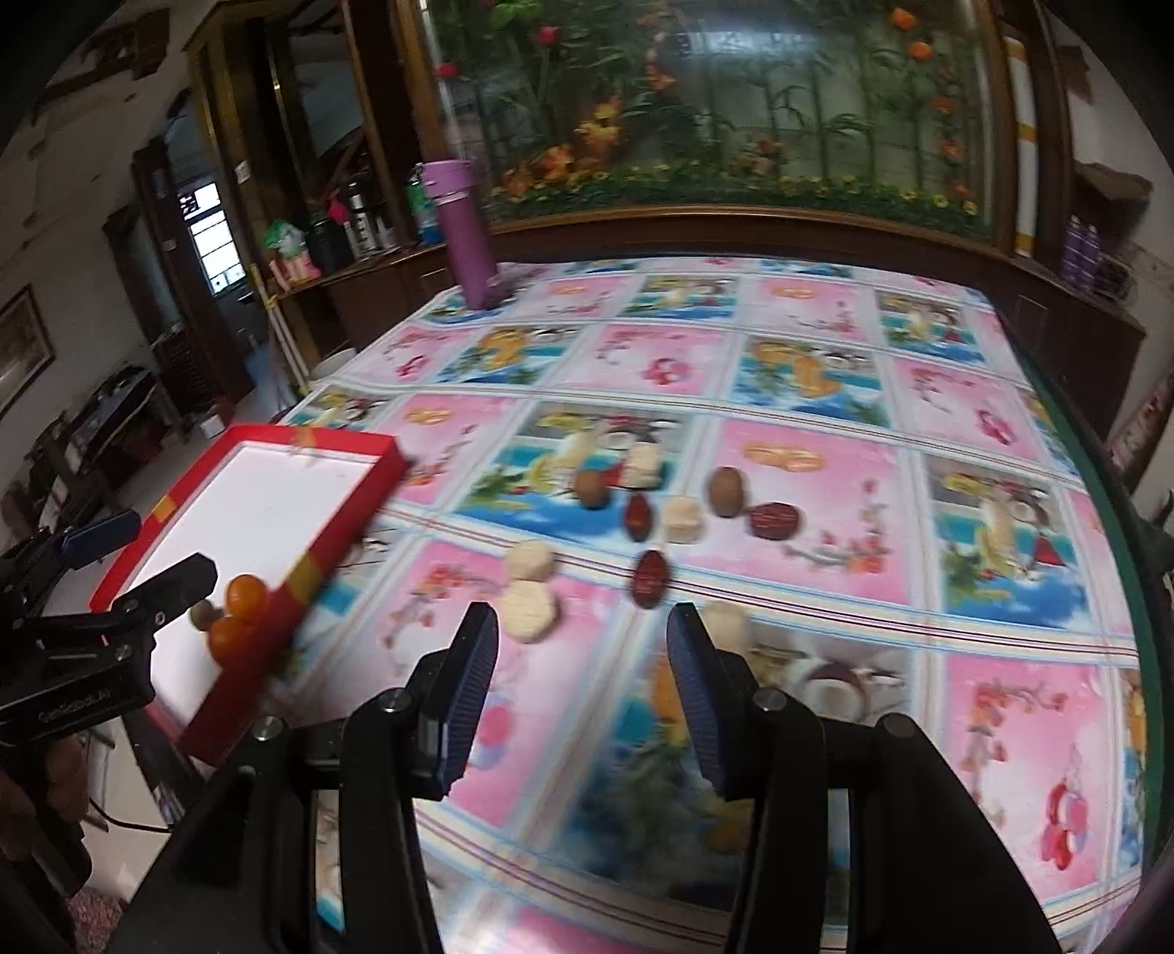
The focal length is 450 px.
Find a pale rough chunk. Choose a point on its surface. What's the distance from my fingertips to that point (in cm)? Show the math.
Where the fingertips would meet: at (585, 620), depth ≈ 12.9 cm
Pale rough chunk: at (527, 610), depth ≈ 20.0 cm
Forward = object depth − fingertip depth = 20.0 − 12.9 = 7.1 cm
Right of the fingertips ≈ -2.5 cm
Down from the fingertips ≈ 1.5 cm
Total distance = √(forward² + right² + down²) = √(7.1² + (-2.5)² + 1.5²) = 7.7 cm
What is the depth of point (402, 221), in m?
1.35
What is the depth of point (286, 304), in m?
1.68
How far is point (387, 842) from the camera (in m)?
0.04
